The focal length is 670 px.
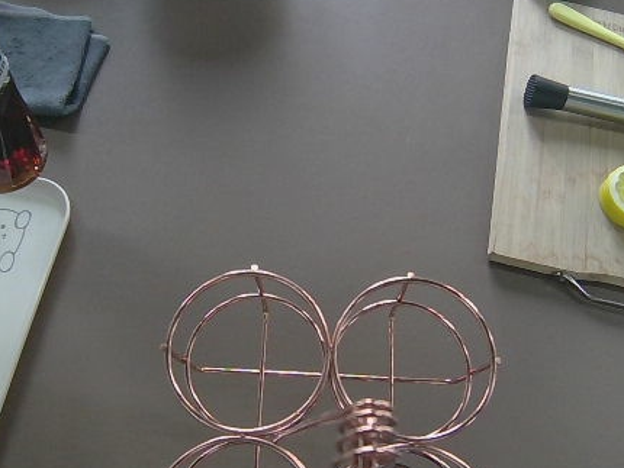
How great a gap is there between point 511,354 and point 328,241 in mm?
185

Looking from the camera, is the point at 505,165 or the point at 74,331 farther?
the point at 505,165

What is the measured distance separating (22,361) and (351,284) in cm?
27.6

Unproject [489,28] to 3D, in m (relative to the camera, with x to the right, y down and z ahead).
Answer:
(0.193, -0.224, 0.735)

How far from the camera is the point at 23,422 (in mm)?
515

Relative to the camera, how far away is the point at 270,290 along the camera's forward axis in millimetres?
580

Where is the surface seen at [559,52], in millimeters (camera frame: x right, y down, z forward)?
(260, -191, 709)

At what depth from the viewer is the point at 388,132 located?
0.663 meters

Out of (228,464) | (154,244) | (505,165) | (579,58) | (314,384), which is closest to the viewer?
(228,464)

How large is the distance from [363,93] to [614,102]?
24.5cm

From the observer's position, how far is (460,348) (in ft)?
1.876

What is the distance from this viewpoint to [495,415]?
0.548m

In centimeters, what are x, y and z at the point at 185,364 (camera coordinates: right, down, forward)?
(-10.2, 10.5, 54.1)

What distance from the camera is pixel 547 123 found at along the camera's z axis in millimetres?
666

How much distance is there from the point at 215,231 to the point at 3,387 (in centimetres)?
21.0

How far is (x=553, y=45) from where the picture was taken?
71.4 cm

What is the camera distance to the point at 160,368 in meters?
0.542

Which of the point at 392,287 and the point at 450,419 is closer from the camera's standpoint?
the point at 450,419

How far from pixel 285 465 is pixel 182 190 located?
10.16 inches

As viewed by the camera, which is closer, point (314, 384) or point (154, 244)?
point (314, 384)

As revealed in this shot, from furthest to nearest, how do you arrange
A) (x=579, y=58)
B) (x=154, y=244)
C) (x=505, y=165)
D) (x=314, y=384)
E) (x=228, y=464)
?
(x=579, y=58)
(x=505, y=165)
(x=154, y=244)
(x=314, y=384)
(x=228, y=464)

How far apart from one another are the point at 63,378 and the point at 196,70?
0.324 m

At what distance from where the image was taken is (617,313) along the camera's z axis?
1.960 feet
